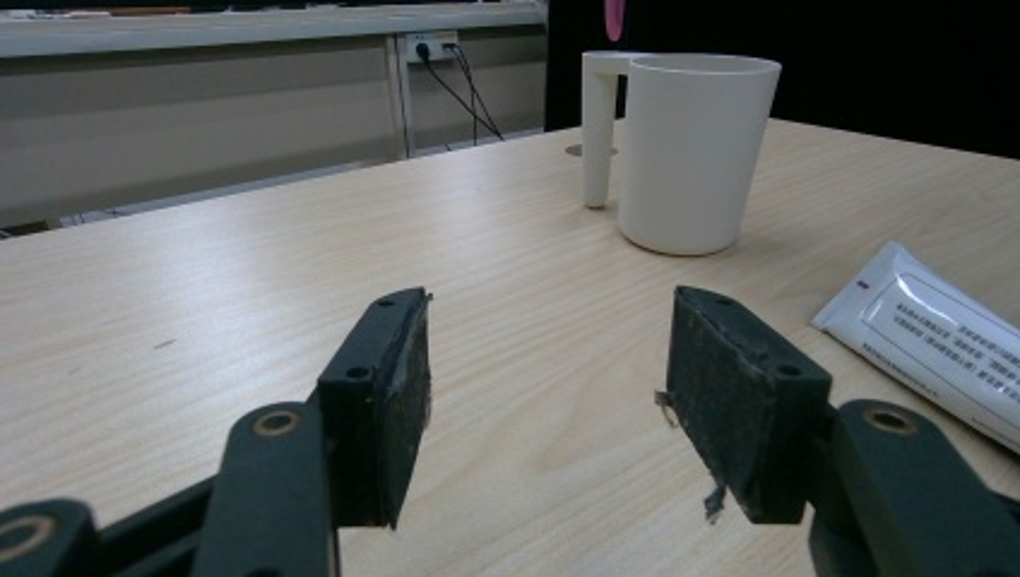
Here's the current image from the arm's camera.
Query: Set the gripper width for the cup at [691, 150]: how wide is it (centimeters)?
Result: 10.6
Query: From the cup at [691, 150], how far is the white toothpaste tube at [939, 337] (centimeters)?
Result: 13.1
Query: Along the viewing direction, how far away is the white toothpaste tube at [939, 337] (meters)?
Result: 0.179
